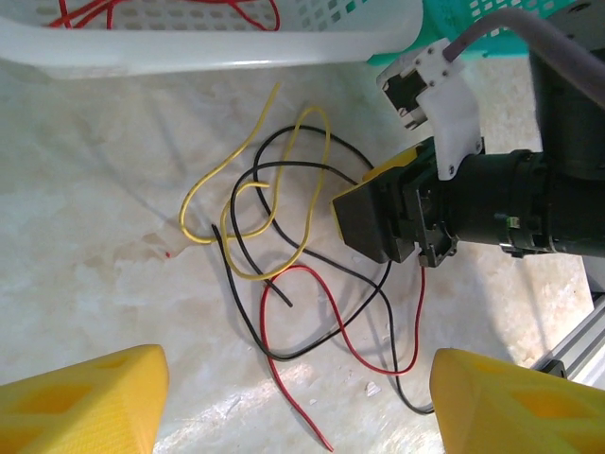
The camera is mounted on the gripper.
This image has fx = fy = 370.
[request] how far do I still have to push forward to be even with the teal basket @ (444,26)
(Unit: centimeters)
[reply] Approx. 22.8 centimeters.
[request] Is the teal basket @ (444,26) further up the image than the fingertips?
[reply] Yes.
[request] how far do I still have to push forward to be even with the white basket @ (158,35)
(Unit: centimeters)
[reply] Approx. 10.5 centimeters.
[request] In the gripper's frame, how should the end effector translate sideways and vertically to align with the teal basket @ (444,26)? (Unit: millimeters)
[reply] Move the gripper 102 millimeters to the right and 87 millimeters up.
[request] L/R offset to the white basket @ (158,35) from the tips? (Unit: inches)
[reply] That's 2.3 inches to the left.
